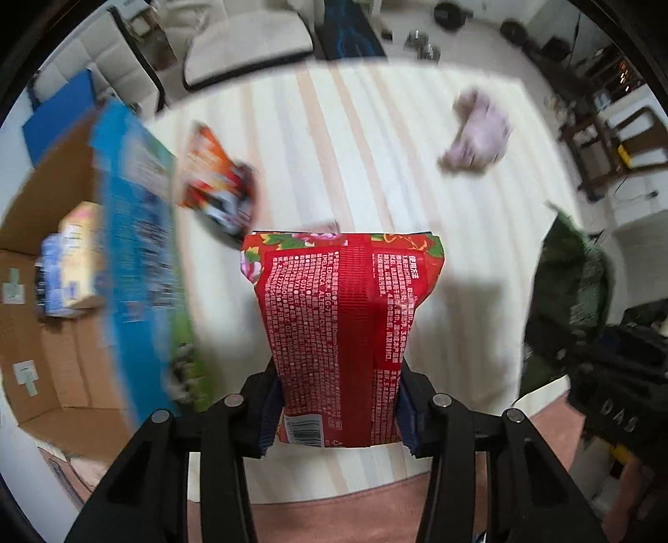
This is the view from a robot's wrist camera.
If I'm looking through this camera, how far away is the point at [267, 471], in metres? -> The point at [267, 471] sits about 0.205 metres away.
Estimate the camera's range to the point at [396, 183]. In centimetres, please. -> Around 21.8 centimetres.
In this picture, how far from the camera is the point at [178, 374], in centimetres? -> Estimated at 15.8 centimetres.
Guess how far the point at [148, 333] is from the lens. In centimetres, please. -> 13.4 centimetres, roughly.
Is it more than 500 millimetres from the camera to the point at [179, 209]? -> Nope
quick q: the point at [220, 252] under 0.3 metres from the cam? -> Yep
